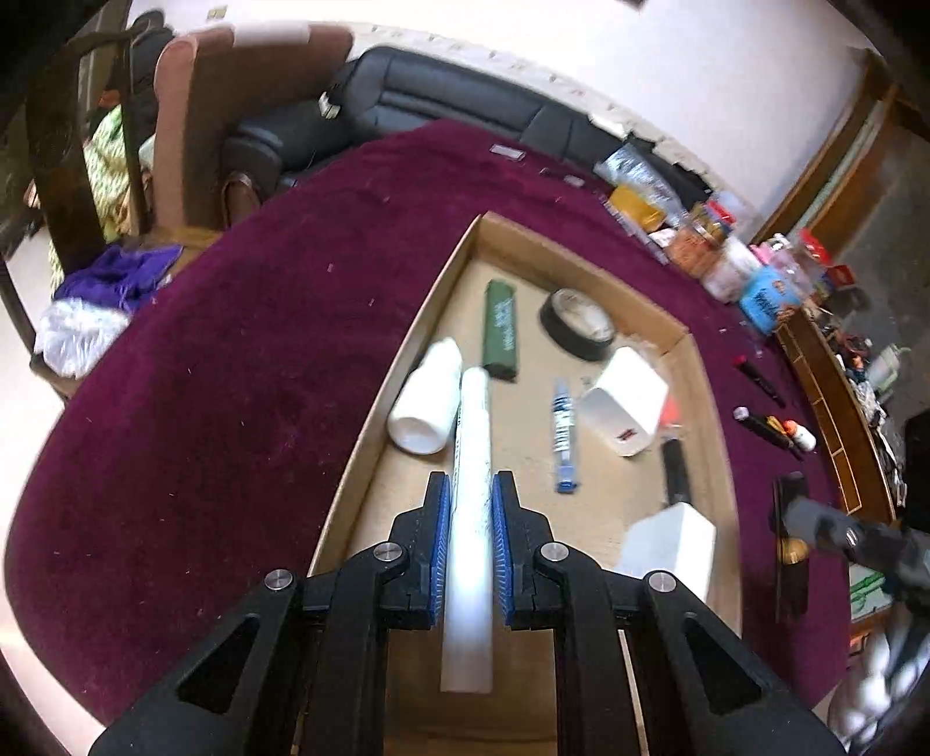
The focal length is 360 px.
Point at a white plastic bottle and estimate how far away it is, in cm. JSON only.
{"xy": [424, 402], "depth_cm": 14.0}
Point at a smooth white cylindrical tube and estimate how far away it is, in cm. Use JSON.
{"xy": [472, 466], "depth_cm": 13.3}
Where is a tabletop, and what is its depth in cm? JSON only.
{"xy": [232, 407], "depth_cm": 12.7}
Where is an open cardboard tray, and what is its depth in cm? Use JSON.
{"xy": [407, 343], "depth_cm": 14.2}
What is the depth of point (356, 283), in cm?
19.4
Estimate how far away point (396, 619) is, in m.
0.064
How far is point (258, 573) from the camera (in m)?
0.098
